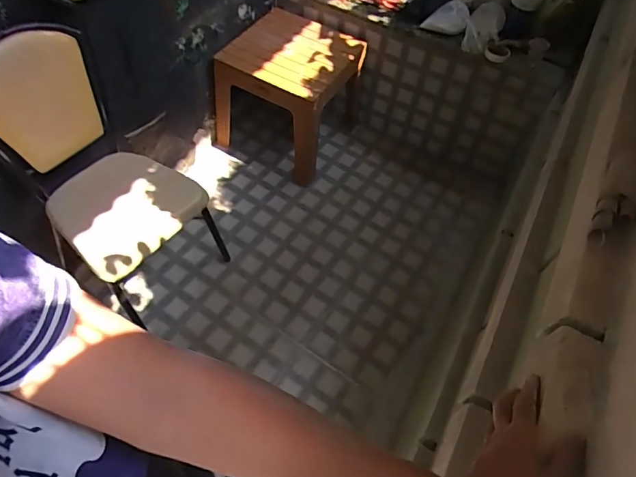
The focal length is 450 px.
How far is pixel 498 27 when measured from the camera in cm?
164.1

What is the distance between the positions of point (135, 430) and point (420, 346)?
1.350 metres

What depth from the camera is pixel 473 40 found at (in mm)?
1561

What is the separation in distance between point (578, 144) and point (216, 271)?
3.908 feet

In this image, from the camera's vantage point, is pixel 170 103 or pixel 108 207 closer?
pixel 108 207

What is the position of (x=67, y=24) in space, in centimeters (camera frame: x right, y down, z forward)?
(-57.1, -48.9, 101.9)

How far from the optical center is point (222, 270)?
5.415 ft

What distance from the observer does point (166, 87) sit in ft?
4.968

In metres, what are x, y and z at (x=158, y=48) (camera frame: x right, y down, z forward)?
(-0.492, -0.587, 1.380)

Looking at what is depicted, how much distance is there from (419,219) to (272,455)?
1.569 m

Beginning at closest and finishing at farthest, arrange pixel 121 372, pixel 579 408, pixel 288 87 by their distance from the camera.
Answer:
pixel 121 372 < pixel 579 408 < pixel 288 87

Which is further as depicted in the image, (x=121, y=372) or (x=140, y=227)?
(x=140, y=227)

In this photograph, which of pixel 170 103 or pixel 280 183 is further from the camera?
pixel 280 183

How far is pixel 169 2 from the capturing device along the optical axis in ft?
4.210

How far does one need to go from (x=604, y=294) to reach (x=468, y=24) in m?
1.367

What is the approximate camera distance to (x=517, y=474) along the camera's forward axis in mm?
369

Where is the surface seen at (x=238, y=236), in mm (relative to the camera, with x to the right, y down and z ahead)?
(-306, -8, 1732)

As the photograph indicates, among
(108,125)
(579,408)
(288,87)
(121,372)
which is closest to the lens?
(121,372)

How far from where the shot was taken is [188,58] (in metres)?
1.502

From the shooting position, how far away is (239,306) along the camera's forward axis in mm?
1599

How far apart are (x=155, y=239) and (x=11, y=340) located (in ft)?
3.091

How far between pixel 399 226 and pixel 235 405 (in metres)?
1.540

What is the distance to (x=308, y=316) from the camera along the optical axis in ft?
5.232
